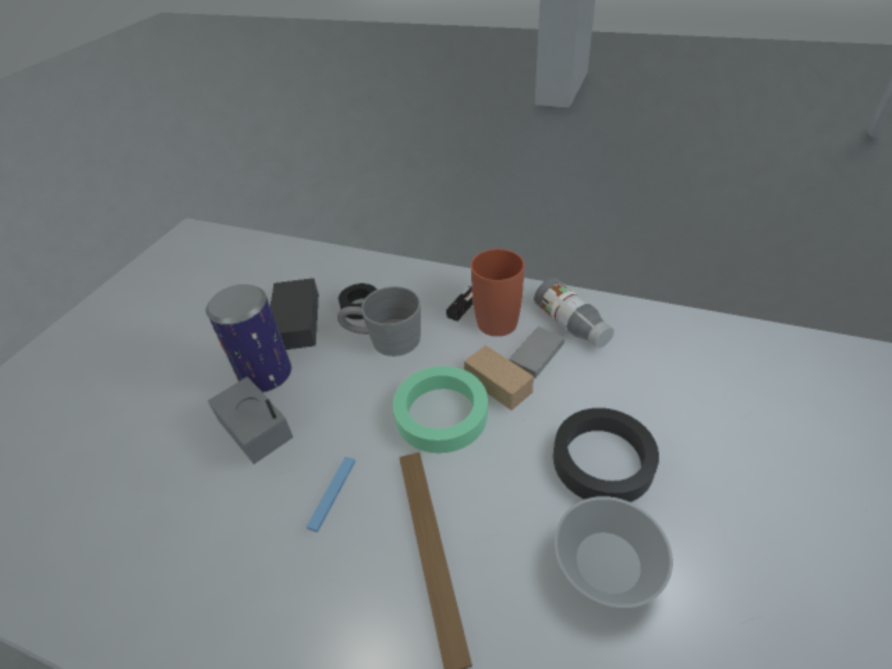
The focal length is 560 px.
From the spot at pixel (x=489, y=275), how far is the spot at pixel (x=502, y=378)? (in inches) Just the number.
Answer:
6.2
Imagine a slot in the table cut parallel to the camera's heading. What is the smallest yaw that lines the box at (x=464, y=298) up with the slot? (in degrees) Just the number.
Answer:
35
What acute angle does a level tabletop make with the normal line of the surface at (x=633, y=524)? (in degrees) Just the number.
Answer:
35
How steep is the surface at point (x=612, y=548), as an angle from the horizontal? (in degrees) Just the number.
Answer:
0
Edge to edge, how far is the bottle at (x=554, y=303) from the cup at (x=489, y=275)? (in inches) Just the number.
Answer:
1.0
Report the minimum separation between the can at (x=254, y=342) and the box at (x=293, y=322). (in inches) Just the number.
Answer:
0.3
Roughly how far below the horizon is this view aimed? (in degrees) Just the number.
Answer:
44
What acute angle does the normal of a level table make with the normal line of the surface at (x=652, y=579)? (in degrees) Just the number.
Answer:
55
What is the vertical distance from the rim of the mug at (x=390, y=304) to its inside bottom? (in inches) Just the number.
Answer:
2.0
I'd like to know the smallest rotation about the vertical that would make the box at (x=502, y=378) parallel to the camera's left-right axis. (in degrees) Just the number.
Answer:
46
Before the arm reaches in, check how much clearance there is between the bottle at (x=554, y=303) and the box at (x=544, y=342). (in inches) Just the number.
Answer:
0.4
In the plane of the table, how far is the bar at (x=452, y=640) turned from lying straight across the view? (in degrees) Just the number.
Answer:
77
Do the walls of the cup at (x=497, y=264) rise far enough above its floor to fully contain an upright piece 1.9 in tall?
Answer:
yes
